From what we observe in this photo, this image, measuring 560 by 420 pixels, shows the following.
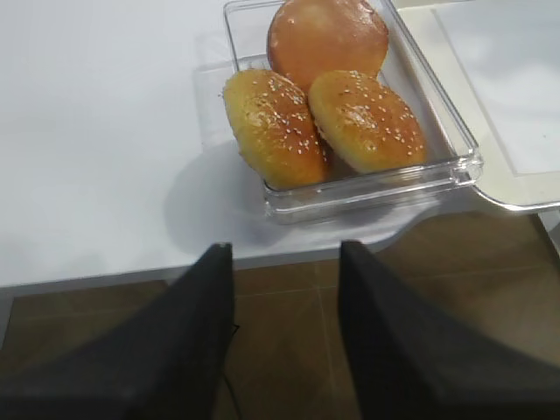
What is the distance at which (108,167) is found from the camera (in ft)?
1.062

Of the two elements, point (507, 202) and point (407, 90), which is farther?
point (407, 90)

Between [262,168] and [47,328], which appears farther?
[47,328]

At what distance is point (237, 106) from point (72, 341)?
1035mm

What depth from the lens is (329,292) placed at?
1100mm

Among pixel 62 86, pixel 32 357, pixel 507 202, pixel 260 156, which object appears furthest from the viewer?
pixel 32 357

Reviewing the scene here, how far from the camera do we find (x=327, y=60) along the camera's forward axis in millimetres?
307

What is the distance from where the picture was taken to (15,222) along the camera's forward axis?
0.300m

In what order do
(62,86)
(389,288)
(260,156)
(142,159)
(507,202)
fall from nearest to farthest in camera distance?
(389,288) < (260,156) < (507,202) < (142,159) < (62,86)

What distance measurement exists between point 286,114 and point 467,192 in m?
0.132

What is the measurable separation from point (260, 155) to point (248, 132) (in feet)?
0.048

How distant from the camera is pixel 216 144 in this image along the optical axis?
334mm

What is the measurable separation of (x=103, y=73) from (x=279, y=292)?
82.8cm

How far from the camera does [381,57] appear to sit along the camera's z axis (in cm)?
31.6

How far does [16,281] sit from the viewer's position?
279mm

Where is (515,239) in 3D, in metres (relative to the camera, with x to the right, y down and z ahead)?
(0.632, 0.132, 1.164)

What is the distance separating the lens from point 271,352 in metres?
1.034

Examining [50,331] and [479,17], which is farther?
[50,331]

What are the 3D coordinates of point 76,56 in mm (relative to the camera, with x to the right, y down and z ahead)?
(-188, -123, 397)

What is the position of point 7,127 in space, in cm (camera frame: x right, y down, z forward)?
(-22.1, -5.1, 34.9)

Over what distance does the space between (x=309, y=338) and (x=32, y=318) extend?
2.301 ft

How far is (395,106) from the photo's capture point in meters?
0.268

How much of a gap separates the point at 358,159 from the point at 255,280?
0.921 meters
